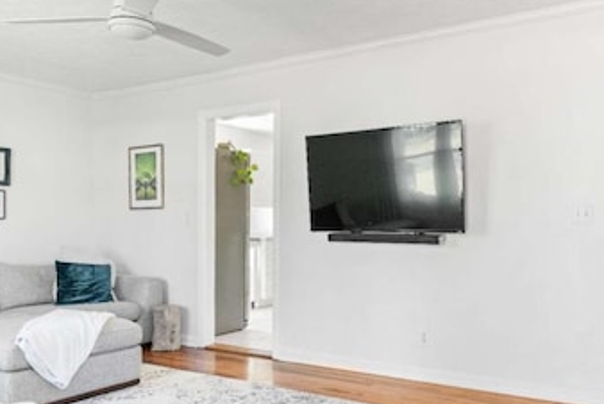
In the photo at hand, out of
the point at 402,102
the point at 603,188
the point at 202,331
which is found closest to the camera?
the point at 603,188

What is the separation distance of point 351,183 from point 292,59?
48.6 inches

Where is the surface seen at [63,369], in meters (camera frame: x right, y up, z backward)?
(-1.46, -1.04, -3.69)

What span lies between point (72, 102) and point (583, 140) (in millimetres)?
4937

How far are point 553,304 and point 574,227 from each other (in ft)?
1.71

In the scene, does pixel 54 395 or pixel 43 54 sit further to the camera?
pixel 43 54

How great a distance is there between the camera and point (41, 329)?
145 inches

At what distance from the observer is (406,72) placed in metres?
4.38

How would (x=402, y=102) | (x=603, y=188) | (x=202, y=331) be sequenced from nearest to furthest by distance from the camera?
(x=603, y=188) → (x=402, y=102) → (x=202, y=331)

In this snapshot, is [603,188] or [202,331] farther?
[202,331]

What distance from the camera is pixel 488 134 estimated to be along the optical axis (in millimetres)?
3981

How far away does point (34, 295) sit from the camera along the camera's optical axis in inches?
209

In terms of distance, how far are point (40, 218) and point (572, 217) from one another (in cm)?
487

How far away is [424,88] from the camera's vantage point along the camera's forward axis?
4.29 meters

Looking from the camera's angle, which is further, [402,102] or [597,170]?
[402,102]

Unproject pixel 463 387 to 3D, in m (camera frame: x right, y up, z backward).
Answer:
(1.14, -1.31, -3.97)

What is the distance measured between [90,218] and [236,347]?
220cm

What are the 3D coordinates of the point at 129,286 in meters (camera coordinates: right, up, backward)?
(-1.61, -0.81, -5.65)

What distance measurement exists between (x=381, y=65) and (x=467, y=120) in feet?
2.73

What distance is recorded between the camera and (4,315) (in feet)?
15.5

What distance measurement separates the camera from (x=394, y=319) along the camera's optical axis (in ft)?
14.3

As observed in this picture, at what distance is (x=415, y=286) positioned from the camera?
426 centimetres

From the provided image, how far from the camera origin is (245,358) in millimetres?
5032
